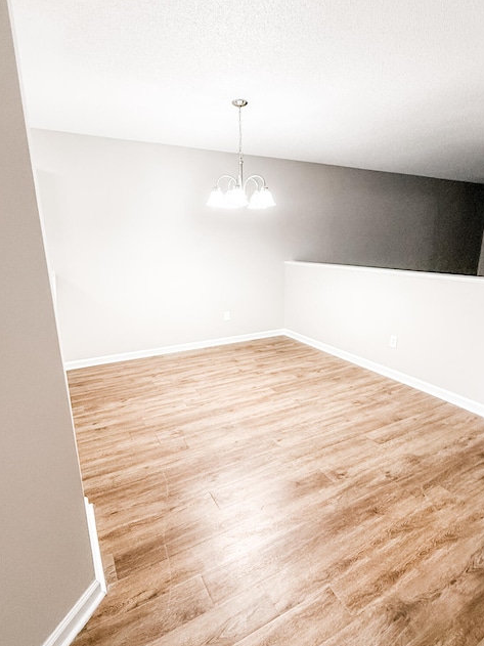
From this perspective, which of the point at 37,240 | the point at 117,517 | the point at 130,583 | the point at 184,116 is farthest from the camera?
the point at 184,116

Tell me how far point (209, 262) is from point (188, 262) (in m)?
0.28

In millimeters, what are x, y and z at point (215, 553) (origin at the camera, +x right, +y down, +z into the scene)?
(-123, 1094, 1548)

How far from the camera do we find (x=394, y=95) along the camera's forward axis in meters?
2.48

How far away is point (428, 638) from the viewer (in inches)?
46.6

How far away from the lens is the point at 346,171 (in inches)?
200

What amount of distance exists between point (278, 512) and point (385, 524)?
556 millimetres

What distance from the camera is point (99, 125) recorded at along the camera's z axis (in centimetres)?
323

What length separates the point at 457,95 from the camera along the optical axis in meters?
2.47

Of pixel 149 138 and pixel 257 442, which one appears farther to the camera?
pixel 149 138

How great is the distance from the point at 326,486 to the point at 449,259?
6.43 m

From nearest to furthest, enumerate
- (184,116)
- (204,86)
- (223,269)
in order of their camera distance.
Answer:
(204,86), (184,116), (223,269)

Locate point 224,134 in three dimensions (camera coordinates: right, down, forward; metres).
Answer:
(-0.17, -1.97, 3.49)

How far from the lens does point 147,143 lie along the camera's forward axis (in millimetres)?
3792

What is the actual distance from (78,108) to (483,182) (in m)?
7.25

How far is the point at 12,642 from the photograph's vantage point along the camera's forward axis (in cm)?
101

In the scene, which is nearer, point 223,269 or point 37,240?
point 37,240

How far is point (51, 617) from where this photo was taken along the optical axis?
115cm

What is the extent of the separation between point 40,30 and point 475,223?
7.78m

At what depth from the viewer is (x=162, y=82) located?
2.32 meters

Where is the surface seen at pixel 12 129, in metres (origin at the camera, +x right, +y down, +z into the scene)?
(-0.63, -0.53, 0.94)

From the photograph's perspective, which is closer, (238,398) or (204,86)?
(204,86)

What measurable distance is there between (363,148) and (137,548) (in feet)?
14.6
